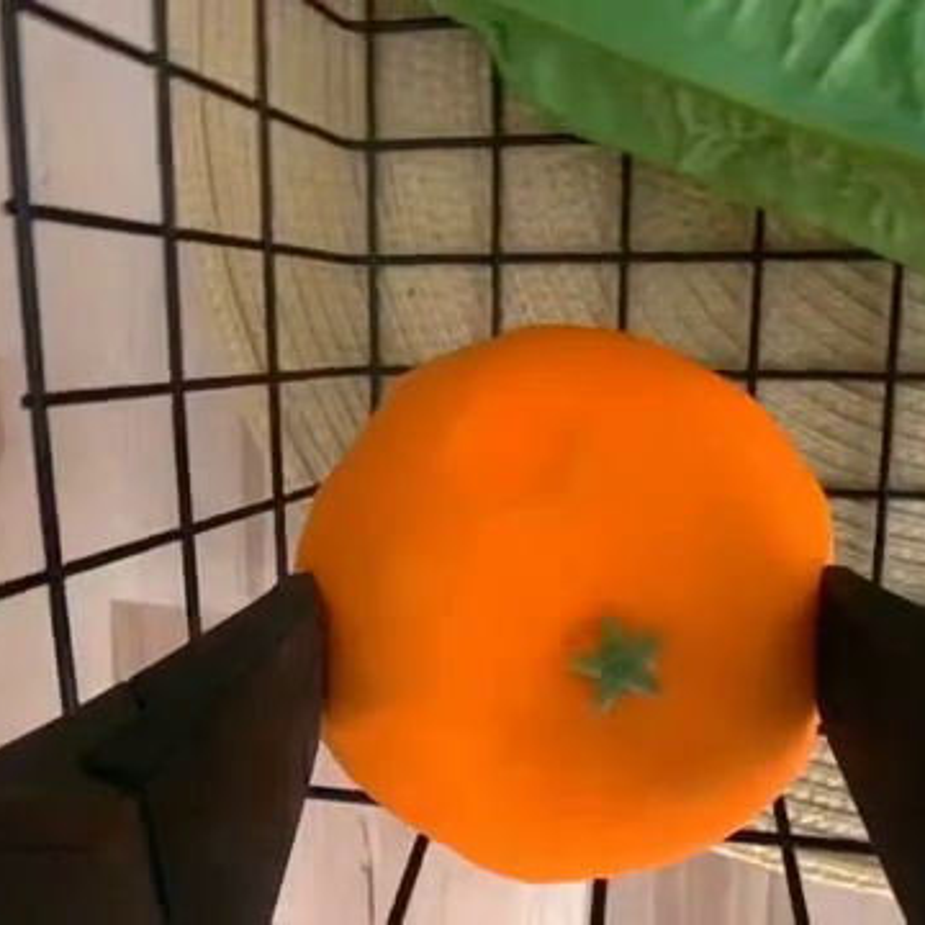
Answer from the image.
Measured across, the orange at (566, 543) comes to 5.9 centimetres.
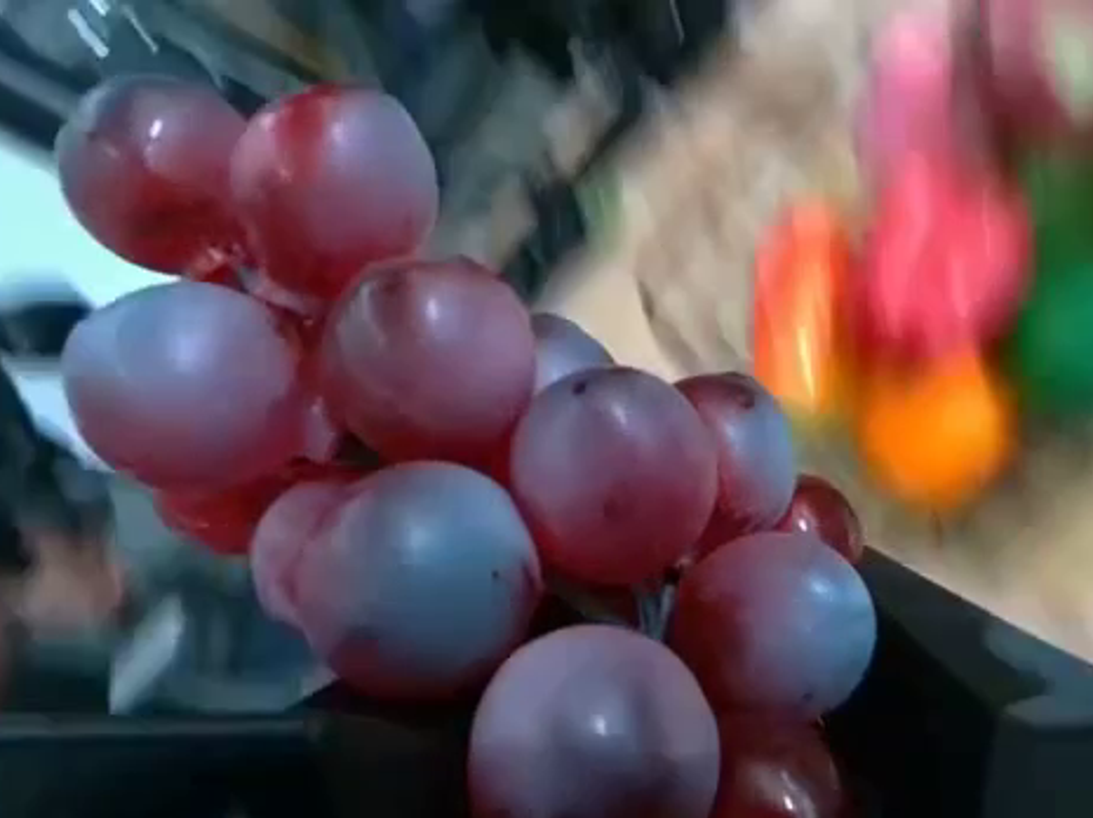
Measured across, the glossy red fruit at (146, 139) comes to 1.9 centimetres.
